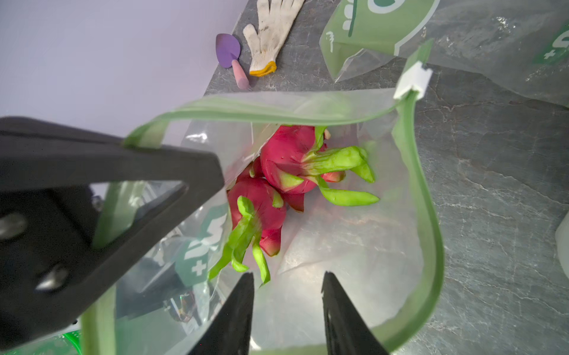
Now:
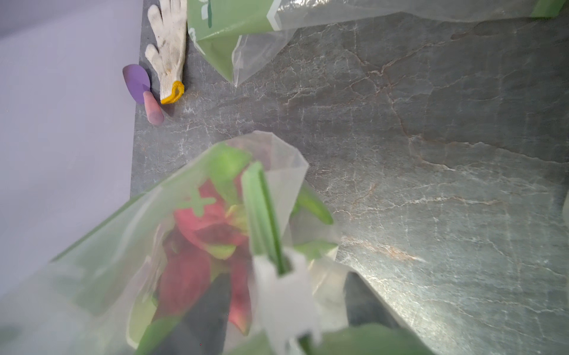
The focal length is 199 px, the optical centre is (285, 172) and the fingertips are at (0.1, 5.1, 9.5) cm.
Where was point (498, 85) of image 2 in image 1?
[533, 142]
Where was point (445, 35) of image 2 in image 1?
[506, 99]
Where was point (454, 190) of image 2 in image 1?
[483, 204]
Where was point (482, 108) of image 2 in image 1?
[518, 155]
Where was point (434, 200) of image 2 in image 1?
[466, 207]
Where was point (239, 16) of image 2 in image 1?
[374, 37]
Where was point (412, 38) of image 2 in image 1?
[481, 94]
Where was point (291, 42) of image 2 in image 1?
[384, 66]
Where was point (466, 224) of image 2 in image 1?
[486, 229]
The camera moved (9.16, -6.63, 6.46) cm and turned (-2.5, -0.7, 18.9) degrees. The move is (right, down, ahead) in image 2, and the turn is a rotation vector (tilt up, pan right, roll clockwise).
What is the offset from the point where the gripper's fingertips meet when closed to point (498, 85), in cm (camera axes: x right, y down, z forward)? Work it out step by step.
Same point in image 1: (533, 142)
Lens distortion: small
With the camera's turn undone = (533, 142) rotated by (2.5, 0.7, -18.9) degrees = (518, 51)
Shift in y = 51 − 85 = -34 px
Pixels from centre = 51 − 172 = -121 px
Depth = (focal length × move down − pixels from centre × move ahead) / shift = (199 × (-6.63) − (-121) × 6.46) / (-34) = (-1319.37 − (-781.66)) / (-34) = -537.71 / (-34) = 15.8 cm
Right of the camera ≈ 16.9 cm
Down from the camera ≈ -6.5 cm
From the fingertips = (right, down, depth) − fingertips = (16.9, -6.5, 15.8) − (0.1, 5.1, 9.5) = (16.8, -11.6, 6.3) cm
Would the fingertips close on that exact spot? no
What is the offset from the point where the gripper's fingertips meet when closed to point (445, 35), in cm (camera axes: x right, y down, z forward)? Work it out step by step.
Same point in image 1: (506, 99)
Lens distortion: small
With the camera's turn undone = (506, 99) rotated by (2.5, 0.7, -18.9) degrees = (479, 17)
Shift in x = 479 − 445 = 34 px
Pixels from centre = 479 − 285 = 194 px
Depth = (focal length × move right − pixels from centre × move ahead) / shift = (199 × 9.16 − 194 × 6.46) / 34 = (1822.84 − 1253.24) / 34 = 569.6 / 34 = 16.8 cm
Right of the camera ≈ 13.5 cm
Down from the camera ≈ -10.9 cm
From the fingertips = (right, down, depth) − fingertips = (13.5, -10.9, 16.8) − (0.1, 5.1, 9.5) = (13.4, -16.0, 7.3) cm
Would the fingertips close on that exact spot? no
